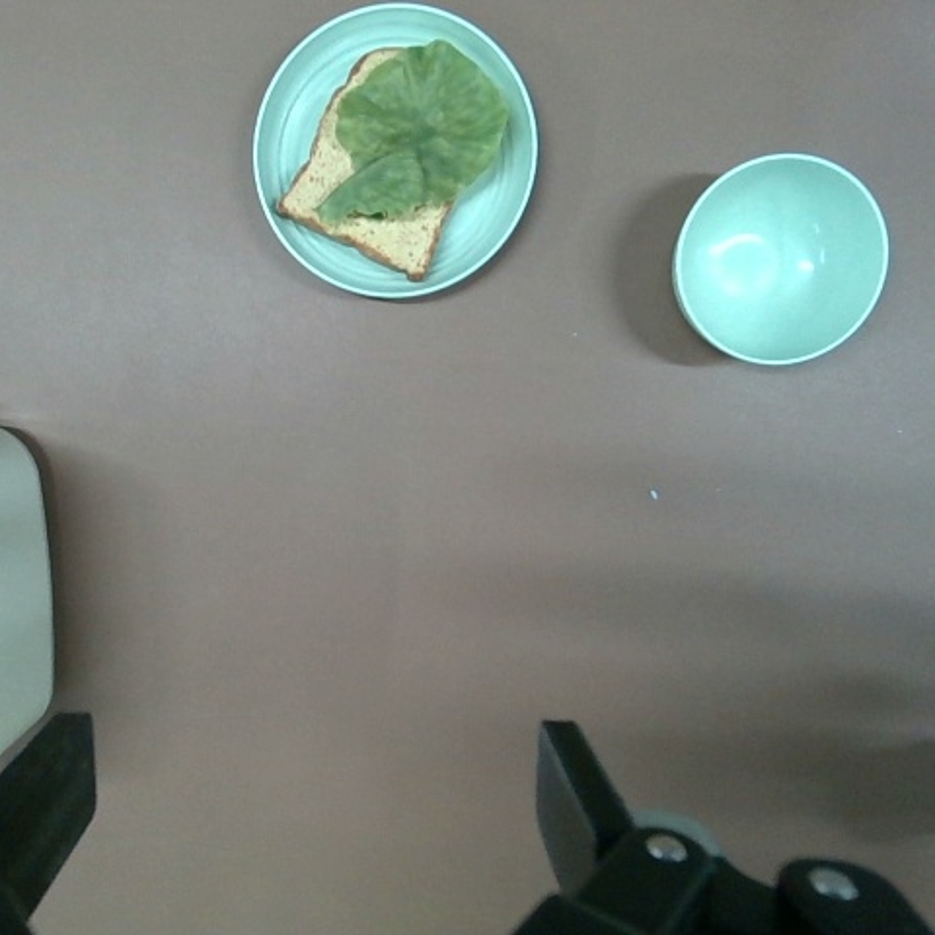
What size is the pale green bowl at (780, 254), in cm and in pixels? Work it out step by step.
Actual size ~ 13.5 cm
Opposite edges: (781, 154), (781, 363)
Size in pixels = 363 - 154 = 209 px
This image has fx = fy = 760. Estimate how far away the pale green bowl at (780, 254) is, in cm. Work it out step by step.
Distance = focal length * actual size / size in pixels = 760 * 13.5 / 209 = 49.1 cm
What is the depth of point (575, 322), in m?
0.555
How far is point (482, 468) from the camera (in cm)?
57.3
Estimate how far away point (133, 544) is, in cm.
59.8
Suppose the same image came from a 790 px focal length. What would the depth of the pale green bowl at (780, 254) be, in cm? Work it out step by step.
Distance = focal length * actual size / size in pixels = 790 * 13.5 / 209 = 51.0 cm
